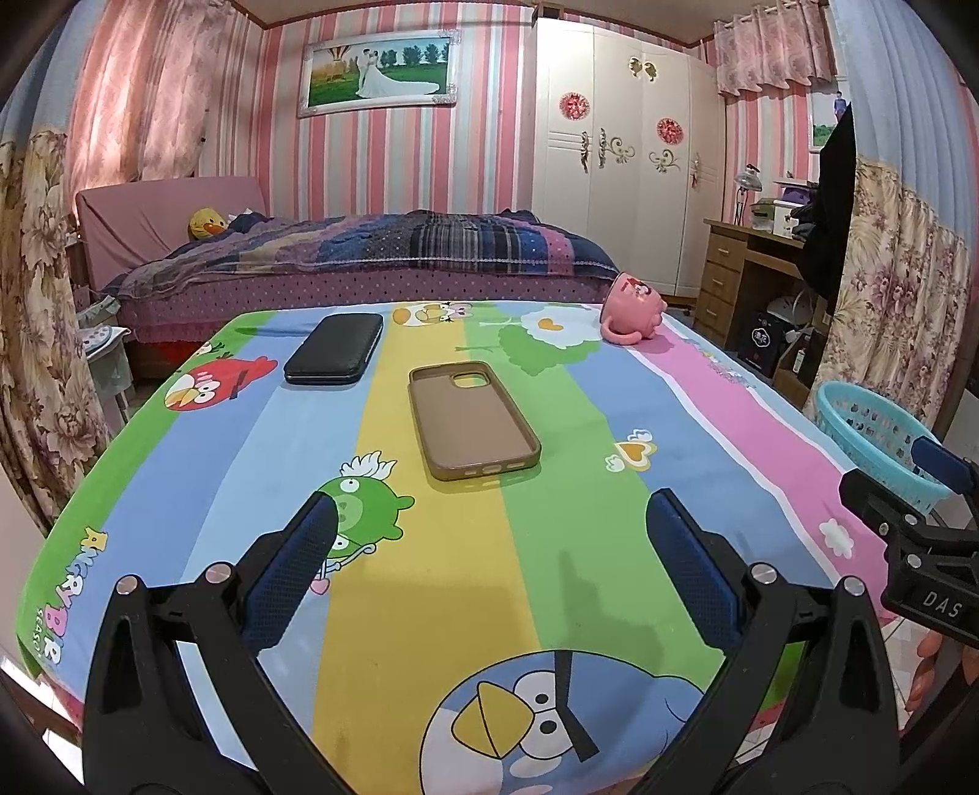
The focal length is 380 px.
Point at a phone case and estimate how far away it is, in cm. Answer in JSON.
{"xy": [472, 421], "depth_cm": 28.6}
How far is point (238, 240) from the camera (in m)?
1.51
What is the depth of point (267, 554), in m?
0.07
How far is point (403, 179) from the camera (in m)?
2.67
